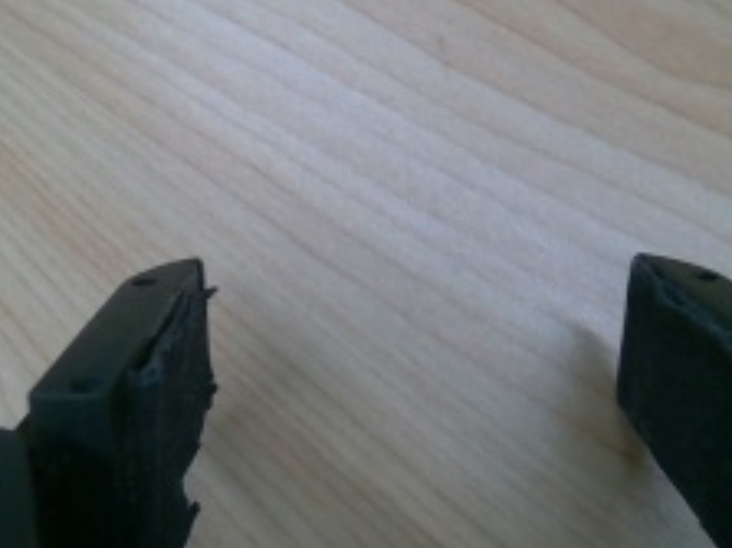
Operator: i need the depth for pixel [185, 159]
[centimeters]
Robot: 12.7 cm
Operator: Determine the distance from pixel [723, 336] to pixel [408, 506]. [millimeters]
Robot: 52 mm
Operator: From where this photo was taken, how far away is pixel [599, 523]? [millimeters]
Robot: 103 mm
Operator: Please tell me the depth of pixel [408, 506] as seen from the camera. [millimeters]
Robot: 104 mm
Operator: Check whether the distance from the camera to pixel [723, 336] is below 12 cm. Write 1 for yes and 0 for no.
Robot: 1
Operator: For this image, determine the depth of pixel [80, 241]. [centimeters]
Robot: 12.1 cm
